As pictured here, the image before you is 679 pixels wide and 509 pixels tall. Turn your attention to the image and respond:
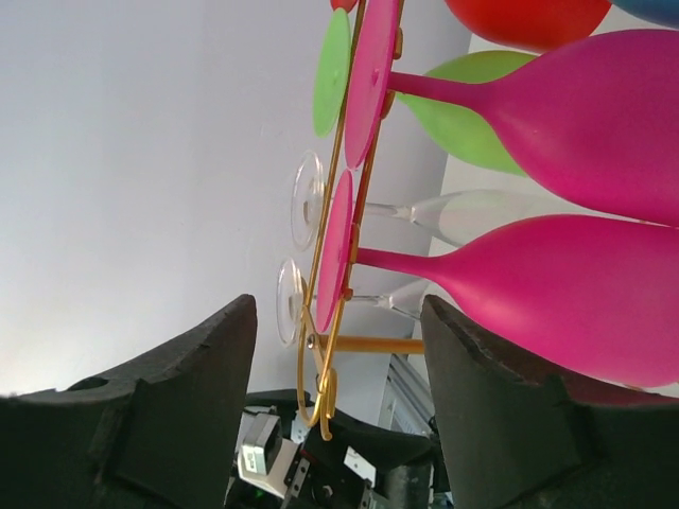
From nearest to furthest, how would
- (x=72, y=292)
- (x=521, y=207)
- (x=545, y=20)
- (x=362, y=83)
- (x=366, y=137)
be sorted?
(x=366, y=137)
(x=362, y=83)
(x=545, y=20)
(x=521, y=207)
(x=72, y=292)

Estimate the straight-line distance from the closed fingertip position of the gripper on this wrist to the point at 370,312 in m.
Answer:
0.727

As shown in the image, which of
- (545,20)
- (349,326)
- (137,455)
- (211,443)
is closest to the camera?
(137,455)

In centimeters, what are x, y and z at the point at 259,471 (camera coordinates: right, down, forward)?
(-8.0, 20.9, 39.6)

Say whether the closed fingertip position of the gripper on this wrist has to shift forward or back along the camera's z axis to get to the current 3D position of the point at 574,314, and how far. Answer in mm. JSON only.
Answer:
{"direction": "forward", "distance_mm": 29}

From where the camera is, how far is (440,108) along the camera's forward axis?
26.0 cm

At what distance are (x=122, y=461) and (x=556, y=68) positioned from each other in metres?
0.192

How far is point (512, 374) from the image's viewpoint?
0.079 m

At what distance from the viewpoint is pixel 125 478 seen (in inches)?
2.46

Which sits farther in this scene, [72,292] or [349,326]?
[349,326]

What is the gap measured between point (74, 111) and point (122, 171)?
0.108 metres

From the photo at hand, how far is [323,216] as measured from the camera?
0.902 feet

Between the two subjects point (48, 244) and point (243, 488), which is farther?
point (48, 244)

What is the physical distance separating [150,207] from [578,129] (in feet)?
2.245

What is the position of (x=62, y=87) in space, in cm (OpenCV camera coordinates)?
(-42.7, -25.4, 62.3)

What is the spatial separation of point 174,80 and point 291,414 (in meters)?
0.546

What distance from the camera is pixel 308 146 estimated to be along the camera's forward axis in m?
0.744

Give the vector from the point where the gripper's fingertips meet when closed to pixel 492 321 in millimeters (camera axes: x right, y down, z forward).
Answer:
(71, 14, 41)

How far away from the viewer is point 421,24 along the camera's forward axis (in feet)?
2.433

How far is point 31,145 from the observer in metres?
0.632

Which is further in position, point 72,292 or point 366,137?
point 72,292

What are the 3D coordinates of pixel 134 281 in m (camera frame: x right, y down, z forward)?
(-0.367, 0.048, 0.725)

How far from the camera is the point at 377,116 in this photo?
0.147m

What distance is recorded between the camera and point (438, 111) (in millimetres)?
263

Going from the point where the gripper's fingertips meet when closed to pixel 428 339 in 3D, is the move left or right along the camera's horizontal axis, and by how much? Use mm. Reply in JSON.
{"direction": "right", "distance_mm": 30}

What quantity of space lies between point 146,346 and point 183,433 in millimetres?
769
